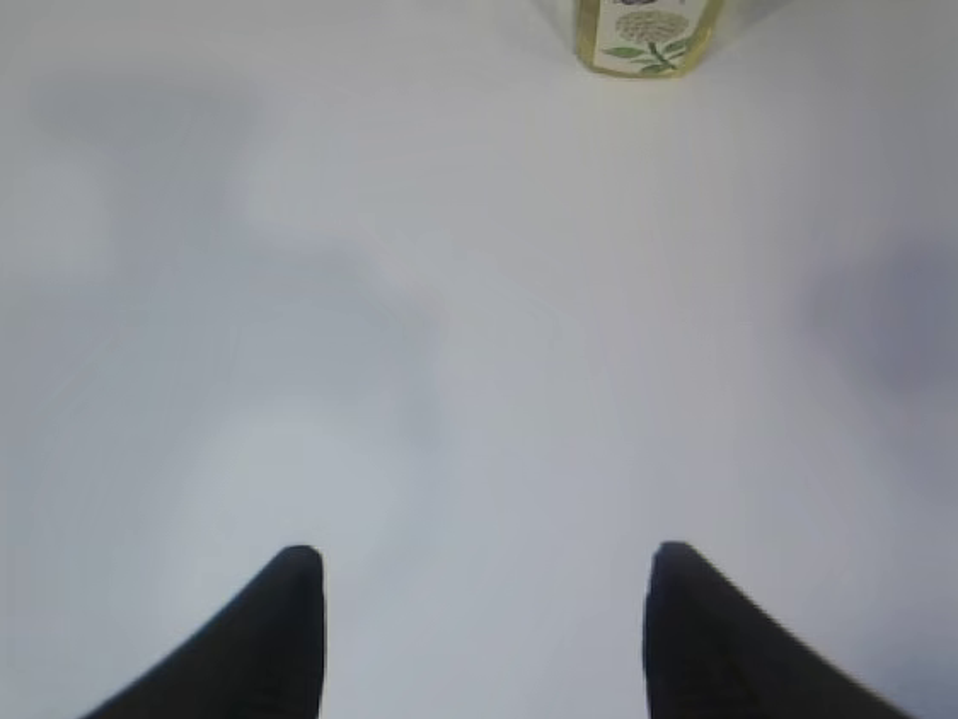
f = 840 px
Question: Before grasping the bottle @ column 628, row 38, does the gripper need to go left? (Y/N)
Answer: N

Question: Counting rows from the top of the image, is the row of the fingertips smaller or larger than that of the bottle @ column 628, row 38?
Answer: larger

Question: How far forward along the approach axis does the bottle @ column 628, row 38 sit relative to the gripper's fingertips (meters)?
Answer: 0.279 meters

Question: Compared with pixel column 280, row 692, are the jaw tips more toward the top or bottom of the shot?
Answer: top

